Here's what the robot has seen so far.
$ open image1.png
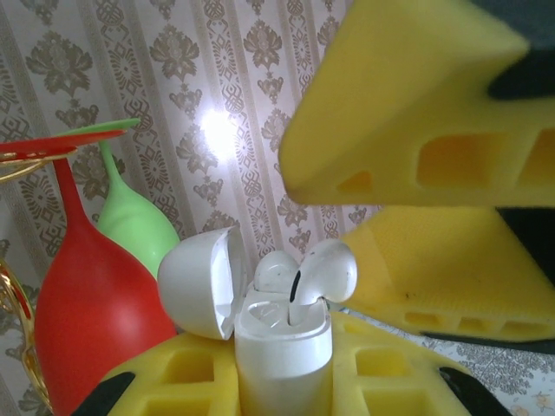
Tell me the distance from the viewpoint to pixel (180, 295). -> That's 2.8 in.
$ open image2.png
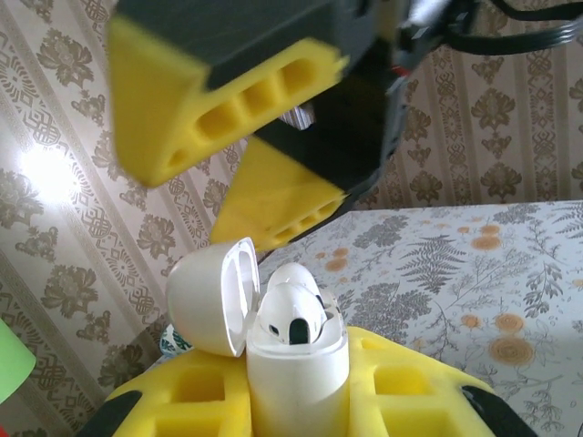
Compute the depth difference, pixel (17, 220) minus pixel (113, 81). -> Pixel (17, 220) is farther by 13.2 in.
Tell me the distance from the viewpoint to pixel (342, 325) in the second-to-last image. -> 3.3 in.
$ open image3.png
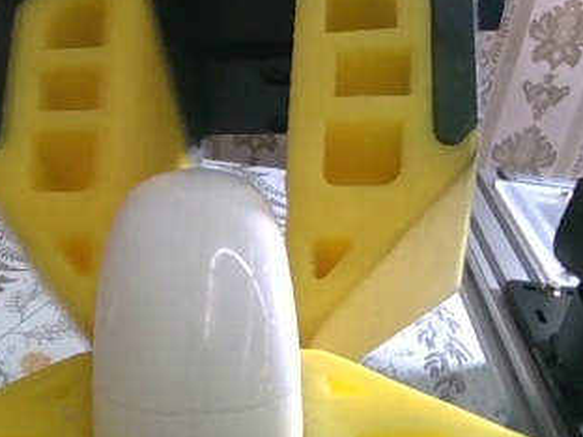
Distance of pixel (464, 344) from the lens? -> 21.7 in from the camera.
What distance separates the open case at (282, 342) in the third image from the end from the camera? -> Looks like 2.5 in.
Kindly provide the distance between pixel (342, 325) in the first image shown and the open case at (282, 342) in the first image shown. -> Just about 1.0 in.
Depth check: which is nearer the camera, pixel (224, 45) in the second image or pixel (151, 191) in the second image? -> That's pixel (224, 45) in the second image.
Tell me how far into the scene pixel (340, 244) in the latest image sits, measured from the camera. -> Depth: 3.9 in.
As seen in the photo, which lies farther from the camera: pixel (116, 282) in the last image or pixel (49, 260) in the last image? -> My answer is pixel (49, 260) in the last image.
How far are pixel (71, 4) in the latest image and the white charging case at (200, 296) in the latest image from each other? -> That's roughly 2.8 in.
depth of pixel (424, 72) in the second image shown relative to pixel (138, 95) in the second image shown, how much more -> Roughly 22.3 in.
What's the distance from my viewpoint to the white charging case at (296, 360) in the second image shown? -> 2.4 in or so.
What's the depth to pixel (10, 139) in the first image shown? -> It's about 15.6 in away.
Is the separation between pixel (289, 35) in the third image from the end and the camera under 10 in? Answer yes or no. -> no
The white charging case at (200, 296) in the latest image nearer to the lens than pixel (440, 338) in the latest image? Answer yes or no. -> yes
